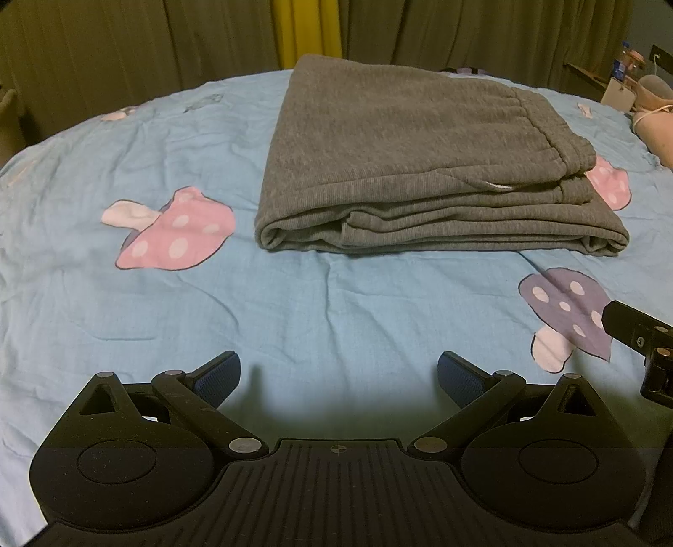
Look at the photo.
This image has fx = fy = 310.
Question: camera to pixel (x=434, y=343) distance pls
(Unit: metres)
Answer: 0.184 m

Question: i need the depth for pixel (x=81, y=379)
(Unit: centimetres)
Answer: 15.8 cm

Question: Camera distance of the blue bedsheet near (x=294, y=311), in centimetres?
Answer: 19.9 cm

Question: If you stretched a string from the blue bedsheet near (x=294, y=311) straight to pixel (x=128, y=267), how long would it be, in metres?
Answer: 0.144 m

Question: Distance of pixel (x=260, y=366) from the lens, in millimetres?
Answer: 176 mm

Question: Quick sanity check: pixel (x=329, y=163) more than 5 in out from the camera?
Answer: yes

